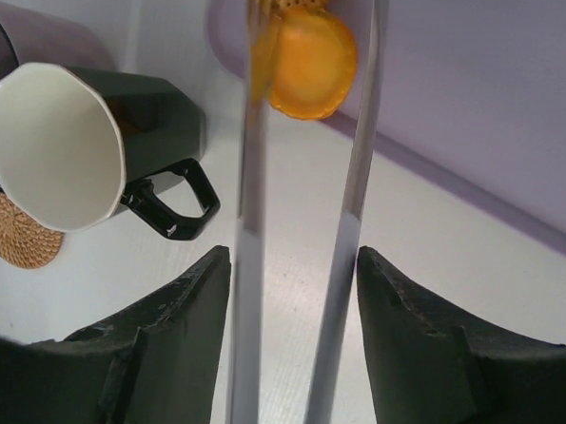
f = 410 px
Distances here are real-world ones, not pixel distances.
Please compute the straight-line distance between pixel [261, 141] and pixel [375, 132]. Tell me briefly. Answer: approx 79 millimeters
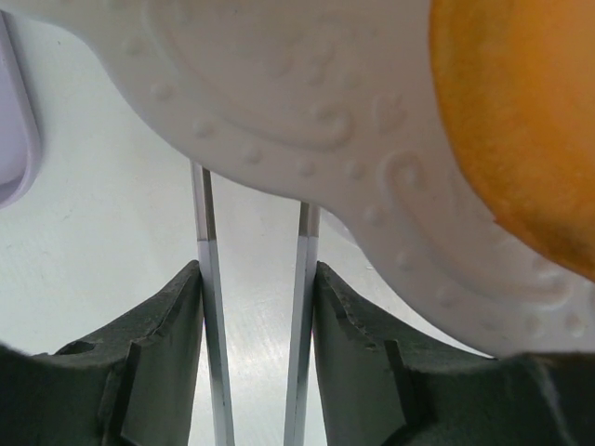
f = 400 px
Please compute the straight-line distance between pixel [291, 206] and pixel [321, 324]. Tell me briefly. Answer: approx 85 millimeters
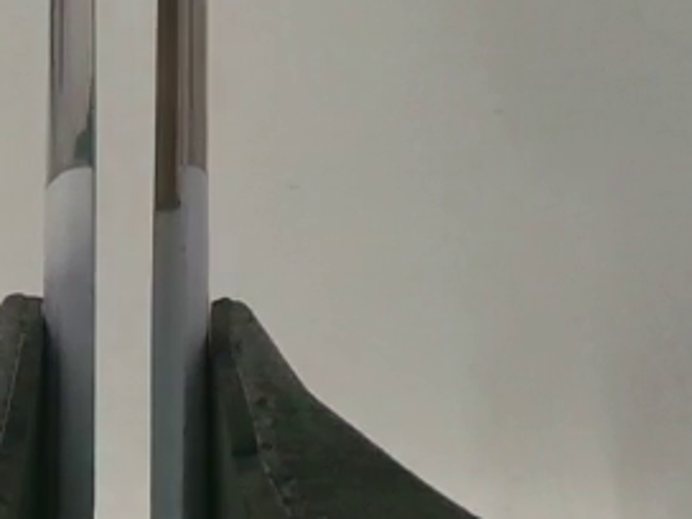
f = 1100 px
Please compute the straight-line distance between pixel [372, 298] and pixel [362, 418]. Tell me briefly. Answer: approx 41 millimeters
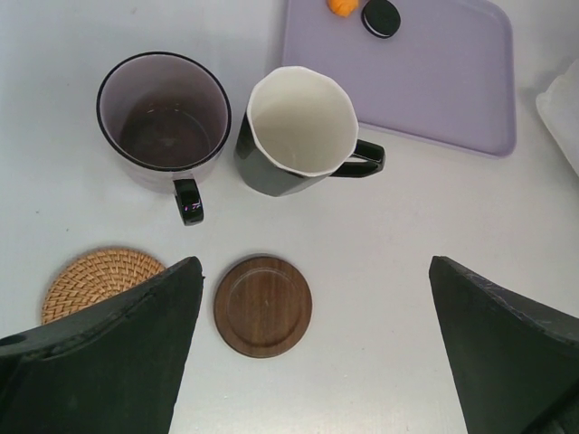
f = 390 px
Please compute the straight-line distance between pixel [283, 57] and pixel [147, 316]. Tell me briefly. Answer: approx 354 millimeters
